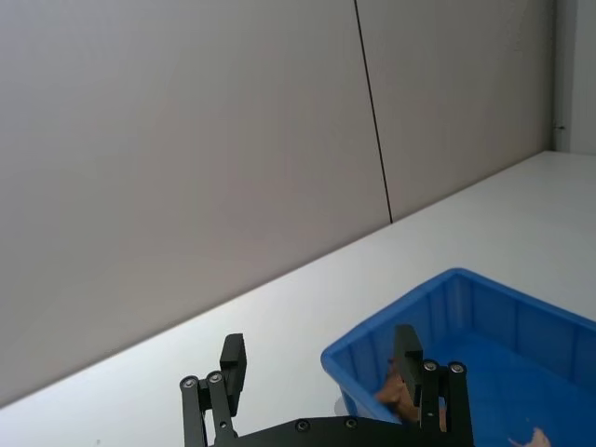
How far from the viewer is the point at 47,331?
0.446 meters

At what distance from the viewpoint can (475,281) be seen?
34.8 cm

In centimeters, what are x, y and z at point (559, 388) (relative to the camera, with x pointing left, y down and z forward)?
(-21.4, 14.1, 30.0)

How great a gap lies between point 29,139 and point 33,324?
0.220m

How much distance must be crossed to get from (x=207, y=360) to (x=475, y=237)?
412 mm

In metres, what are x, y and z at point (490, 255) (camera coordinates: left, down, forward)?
(-0.259, 0.051, 0.496)

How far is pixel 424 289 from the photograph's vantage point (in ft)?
1.147

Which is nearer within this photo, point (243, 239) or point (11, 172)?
point (11, 172)

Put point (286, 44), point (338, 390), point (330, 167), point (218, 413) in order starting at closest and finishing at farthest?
point (218, 413) → point (338, 390) → point (286, 44) → point (330, 167)

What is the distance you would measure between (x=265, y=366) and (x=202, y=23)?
409 mm

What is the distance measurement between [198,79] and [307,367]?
1.193 feet

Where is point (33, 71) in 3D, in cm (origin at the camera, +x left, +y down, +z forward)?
(27.9, -15.4, 38.1)

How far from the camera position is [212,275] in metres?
0.527

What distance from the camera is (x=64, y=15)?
1.253 ft

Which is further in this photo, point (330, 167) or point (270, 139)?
point (330, 167)

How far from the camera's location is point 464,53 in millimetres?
619

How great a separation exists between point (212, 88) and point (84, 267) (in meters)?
0.274

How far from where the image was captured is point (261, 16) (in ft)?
1.534

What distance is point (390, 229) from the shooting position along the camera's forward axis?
62.5cm

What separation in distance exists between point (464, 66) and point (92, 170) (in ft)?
1.962

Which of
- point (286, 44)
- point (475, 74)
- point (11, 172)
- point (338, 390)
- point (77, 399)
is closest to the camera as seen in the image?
point (338, 390)

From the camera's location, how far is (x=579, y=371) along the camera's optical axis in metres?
0.288

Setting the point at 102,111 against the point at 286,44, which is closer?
the point at 102,111
